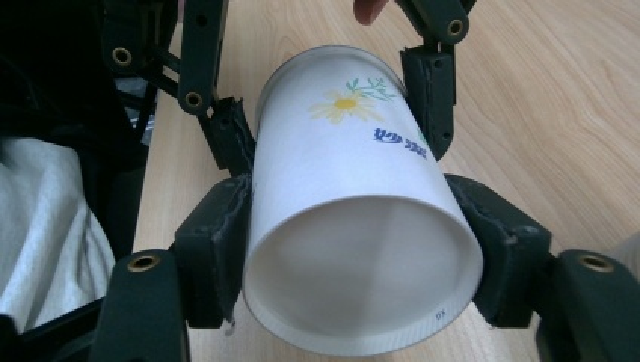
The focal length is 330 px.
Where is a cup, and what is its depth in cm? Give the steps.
Position in the image: (363, 264)
Endpoints: (248, 251), (436, 161)
Size in pixels = √((436 − 248)² + (251 − 161)²) = 208 px
True size ≈ 4.6 cm
Distance from the camera = focal length × true size ÷ size in pixels = 330 × 4.6 ÷ 208 = 7.3 cm
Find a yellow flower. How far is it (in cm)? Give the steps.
Position in the image: (347, 103)
Endpoints: (310, 108), (373, 104)
Size in pixels = √((373 − 310)² + (108 − 104)²) = 63 px
True size ≈ 1.6 cm
Distance from the camera = focal length × true size ÷ size in pixels = 330 × 1.6 ÷ 63 = 8.4 cm
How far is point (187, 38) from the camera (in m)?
0.094
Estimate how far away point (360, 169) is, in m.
0.064
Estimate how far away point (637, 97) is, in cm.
21.5
